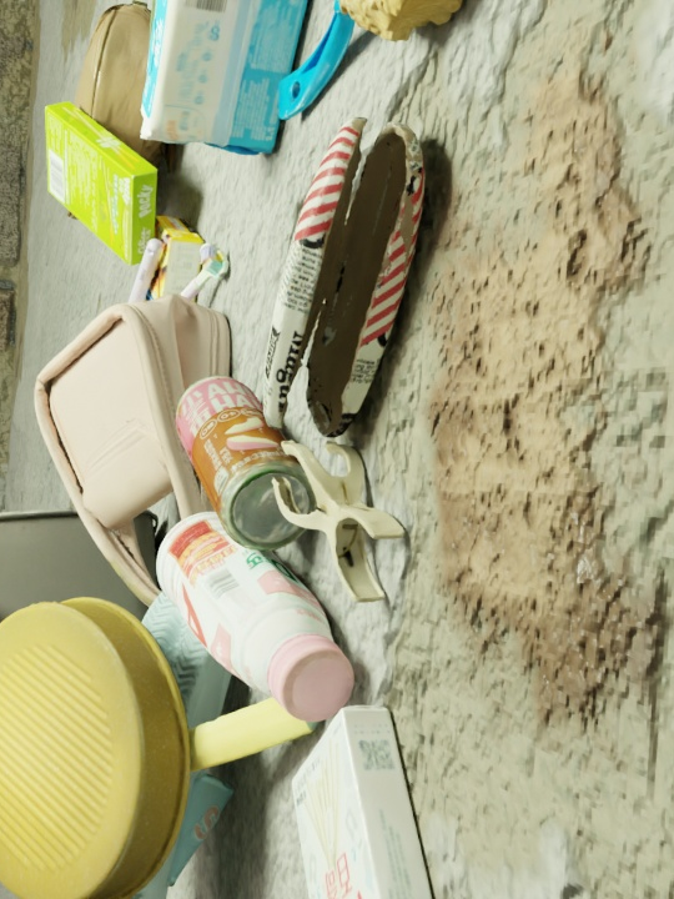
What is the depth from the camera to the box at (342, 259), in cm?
56.0
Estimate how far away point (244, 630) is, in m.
0.615
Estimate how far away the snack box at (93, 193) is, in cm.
99.6
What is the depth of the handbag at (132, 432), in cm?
88.2
